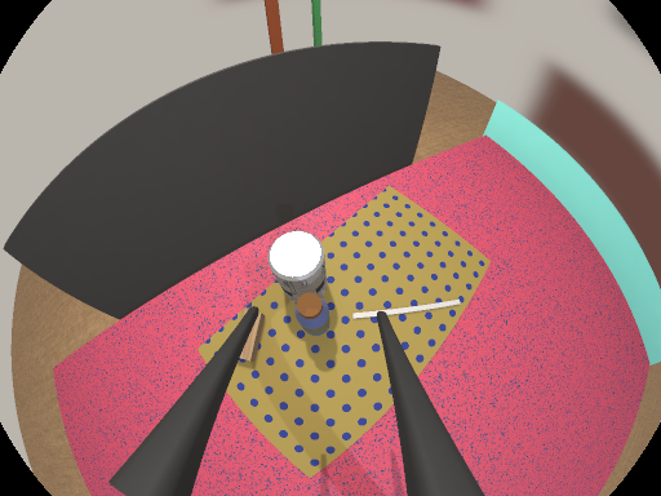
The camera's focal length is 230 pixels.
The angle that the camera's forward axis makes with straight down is 30 deg.
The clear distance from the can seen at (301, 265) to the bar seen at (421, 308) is 6 centimetres.
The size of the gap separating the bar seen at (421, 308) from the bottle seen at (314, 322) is 4 centimetres.
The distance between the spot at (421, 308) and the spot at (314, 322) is 19 centimetres.
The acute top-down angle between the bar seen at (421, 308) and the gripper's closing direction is 5 deg.
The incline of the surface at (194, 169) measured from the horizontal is 90 deg.
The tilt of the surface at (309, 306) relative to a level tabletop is 0 deg.
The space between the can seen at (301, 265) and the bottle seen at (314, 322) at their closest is 1 centimetre.
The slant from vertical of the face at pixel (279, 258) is 90 deg.
